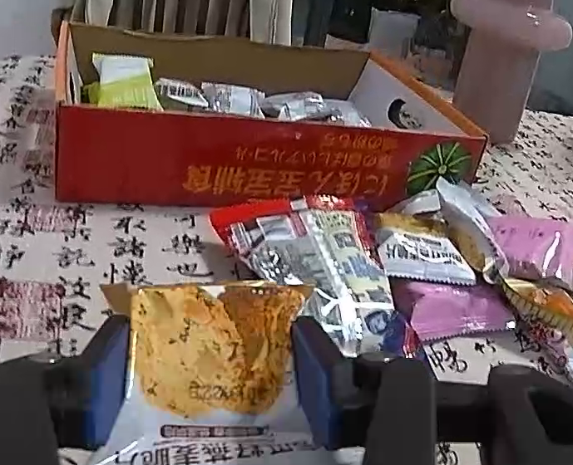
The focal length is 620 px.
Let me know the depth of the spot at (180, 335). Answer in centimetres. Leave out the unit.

13.5

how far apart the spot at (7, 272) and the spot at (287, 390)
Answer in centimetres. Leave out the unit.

24.0

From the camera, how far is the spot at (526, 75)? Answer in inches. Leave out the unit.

26.1

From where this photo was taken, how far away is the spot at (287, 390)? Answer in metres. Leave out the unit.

0.131

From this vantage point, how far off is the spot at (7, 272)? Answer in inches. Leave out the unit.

12.4

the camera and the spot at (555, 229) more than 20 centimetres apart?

yes

